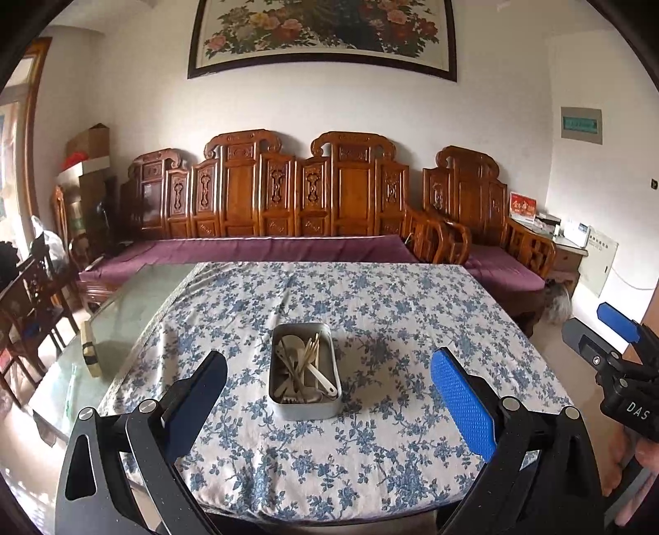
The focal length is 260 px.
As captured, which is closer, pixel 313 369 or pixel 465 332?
pixel 313 369

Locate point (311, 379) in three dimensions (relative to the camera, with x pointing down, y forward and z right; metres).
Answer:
(0.212, 0.450, -0.034)

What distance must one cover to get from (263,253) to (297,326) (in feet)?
2.687

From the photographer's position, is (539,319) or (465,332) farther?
(539,319)

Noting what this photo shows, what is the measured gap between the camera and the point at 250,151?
4.640 feet

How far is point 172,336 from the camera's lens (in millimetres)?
533

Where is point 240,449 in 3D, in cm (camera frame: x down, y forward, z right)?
(29.0, 31.3, -14.3)

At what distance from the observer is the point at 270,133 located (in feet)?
4.534

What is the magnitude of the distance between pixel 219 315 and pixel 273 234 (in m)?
0.971

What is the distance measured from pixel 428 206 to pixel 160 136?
6.324ft

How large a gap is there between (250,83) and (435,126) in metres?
1.227

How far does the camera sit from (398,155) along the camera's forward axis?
4.858 ft

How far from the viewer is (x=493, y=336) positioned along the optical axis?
1.861 ft

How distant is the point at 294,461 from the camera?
305mm

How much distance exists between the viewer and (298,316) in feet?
2.125

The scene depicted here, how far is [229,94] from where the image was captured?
1.282 metres

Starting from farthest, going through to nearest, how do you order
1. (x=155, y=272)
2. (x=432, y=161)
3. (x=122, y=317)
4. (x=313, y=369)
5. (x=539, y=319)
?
1. (x=432, y=161)
2. (x=539, y=319)
3. (x=155, y=272)
4. (x=122, y=317)
5. (x=313, y=369)

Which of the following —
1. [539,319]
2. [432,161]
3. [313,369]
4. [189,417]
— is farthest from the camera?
[432,161]

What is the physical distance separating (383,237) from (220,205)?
3.427 feet

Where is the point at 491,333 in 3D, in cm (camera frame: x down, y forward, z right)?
(17.6, 58.3, 44.8)

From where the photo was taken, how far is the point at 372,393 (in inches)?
17.10

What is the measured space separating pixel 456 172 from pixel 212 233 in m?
1.655

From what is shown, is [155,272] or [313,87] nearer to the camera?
[155,272]
